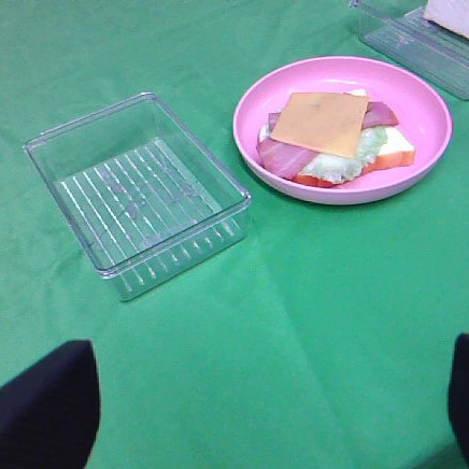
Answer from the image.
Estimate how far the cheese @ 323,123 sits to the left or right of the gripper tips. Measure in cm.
About 5.5 cm to the right.

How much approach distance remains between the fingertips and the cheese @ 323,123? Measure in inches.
16.3 in forward.

